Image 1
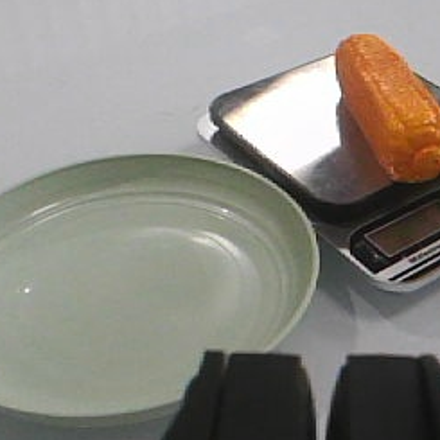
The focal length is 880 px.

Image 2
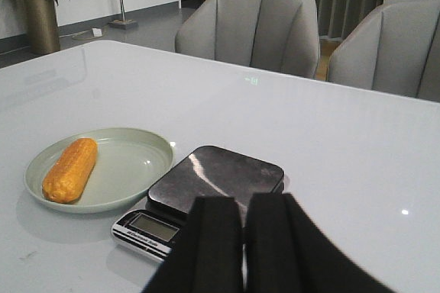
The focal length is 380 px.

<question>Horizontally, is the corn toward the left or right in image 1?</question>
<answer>right</answer>
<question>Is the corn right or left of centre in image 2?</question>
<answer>left</answer>
